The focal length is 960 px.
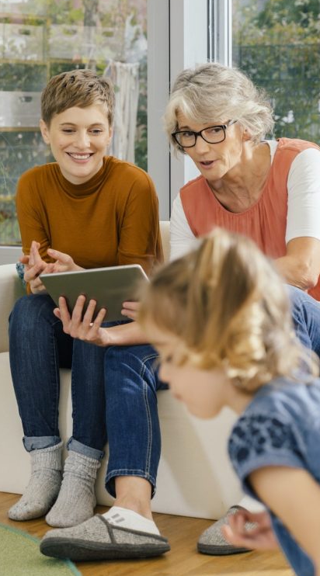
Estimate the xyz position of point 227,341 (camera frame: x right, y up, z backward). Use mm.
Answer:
(76, -61, -1078)

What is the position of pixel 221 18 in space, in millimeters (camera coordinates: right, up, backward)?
(229, 1001, -3568)

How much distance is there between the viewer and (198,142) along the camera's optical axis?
236cm

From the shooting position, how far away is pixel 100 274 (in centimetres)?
211

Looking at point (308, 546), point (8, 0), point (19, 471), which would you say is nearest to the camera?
point (308, 546)

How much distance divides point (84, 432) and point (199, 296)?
1333 millimetres

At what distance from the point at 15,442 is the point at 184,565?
0.72 m

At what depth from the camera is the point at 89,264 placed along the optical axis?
255cm

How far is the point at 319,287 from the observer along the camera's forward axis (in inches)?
94.5

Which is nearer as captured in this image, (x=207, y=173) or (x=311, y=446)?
(x=311, y=446)

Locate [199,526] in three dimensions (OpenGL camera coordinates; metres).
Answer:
(0.09, -0.57, -2.28)

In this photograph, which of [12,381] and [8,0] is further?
[8,0]

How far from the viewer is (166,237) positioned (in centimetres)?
286

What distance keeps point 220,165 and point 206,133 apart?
0.09 m

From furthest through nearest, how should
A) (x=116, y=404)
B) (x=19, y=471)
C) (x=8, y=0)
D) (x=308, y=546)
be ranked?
(x=8, y=0)
(x=19, y=471)
(x=116, y=404)
(x=308, y=546)

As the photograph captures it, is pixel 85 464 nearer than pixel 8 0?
Yes

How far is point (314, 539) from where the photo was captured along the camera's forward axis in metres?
1.03

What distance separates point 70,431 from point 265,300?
57.7 inches

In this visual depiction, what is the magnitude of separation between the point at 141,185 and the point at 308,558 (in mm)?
1530

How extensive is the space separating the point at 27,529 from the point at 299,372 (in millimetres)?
1305

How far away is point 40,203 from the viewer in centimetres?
260

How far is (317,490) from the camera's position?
3.45 ft

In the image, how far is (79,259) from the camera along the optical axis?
2547 mm
